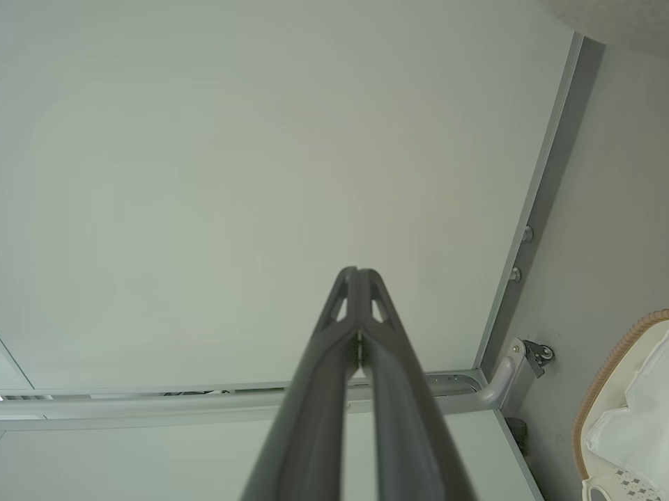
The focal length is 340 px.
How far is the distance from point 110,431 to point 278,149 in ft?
2.333

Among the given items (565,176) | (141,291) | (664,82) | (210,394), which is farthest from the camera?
(210,394)

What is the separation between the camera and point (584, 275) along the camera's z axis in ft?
2.027

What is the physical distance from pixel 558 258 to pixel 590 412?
353 millimetres

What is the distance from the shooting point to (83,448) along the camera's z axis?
0.714 meters

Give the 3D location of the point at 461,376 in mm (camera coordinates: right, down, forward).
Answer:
(353, 351, 928)

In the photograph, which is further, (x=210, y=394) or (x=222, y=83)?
(x=210, y=394)

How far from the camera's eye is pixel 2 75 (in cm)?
51.8

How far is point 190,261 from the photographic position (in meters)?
0.706

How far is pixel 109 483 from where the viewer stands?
0.659 metres

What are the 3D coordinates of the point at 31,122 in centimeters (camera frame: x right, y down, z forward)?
(-49.8, -21.0, 55.4)

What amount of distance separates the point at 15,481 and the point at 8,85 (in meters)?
0.734

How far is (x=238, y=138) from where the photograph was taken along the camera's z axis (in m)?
0.597

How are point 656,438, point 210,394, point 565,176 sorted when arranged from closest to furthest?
point 656,438, point 565,176, point 210,394

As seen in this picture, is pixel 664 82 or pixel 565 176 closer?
pixel 664 82

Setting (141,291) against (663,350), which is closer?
(663,350)

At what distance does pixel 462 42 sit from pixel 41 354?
3.607ft

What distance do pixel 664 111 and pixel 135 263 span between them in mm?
936

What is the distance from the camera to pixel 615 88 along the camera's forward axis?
1.755 ft

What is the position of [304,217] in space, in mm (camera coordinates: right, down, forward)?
(-58, -65, 679)

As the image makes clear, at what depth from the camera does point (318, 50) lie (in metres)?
0.536

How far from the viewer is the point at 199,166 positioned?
616mm

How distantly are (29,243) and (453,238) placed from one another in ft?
2.769
